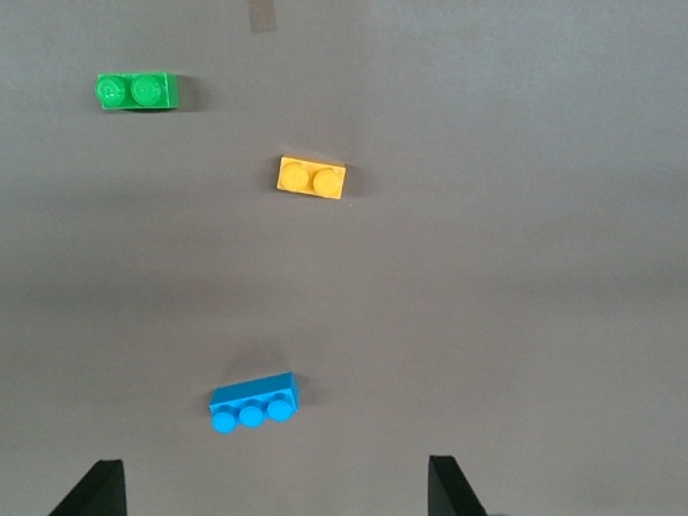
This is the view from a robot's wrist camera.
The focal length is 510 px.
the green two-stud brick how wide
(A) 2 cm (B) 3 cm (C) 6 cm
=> B
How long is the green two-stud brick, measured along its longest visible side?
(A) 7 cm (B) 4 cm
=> A
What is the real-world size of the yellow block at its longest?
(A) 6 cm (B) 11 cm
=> A
